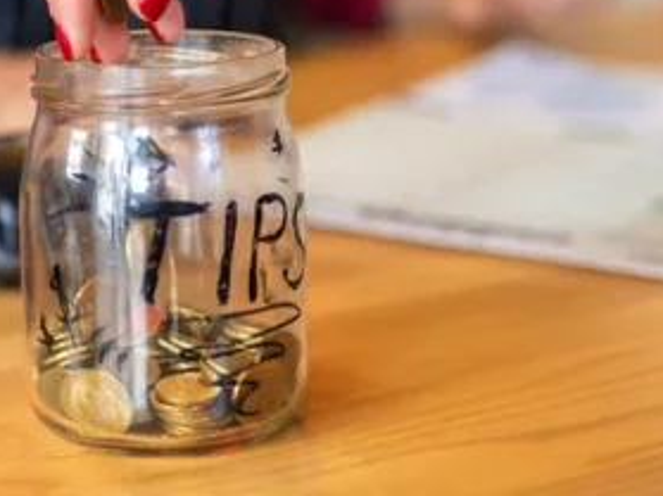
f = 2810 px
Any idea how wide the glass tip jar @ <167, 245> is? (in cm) 7.9
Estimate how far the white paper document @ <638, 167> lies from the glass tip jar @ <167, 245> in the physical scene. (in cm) 34.4
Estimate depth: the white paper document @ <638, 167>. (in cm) 108.6
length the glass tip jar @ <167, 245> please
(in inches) 4.5
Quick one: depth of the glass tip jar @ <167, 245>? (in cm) 79.4
